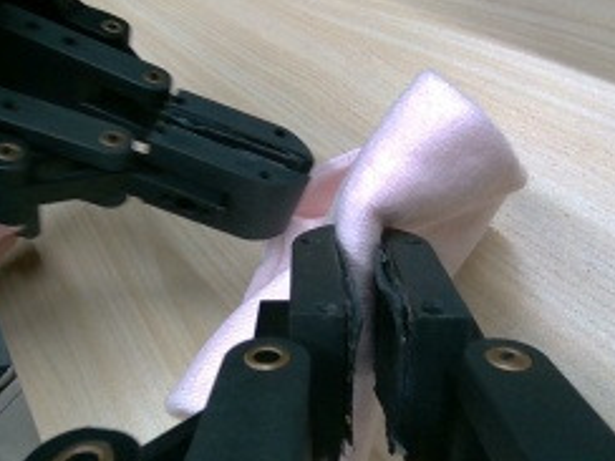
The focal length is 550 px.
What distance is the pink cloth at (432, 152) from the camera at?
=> about 9 centimeters
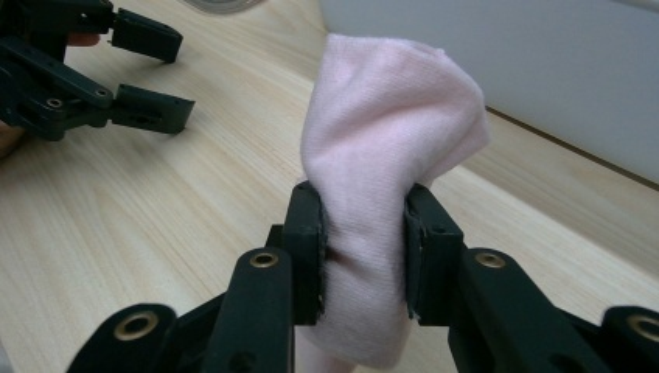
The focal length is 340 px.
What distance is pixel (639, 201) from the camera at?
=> about 16 centimeters
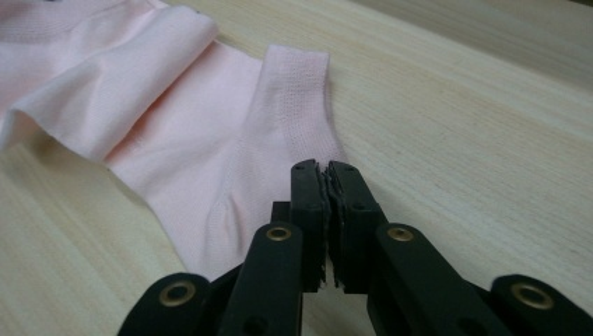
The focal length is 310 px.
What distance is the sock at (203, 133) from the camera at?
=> about 11 centimeters
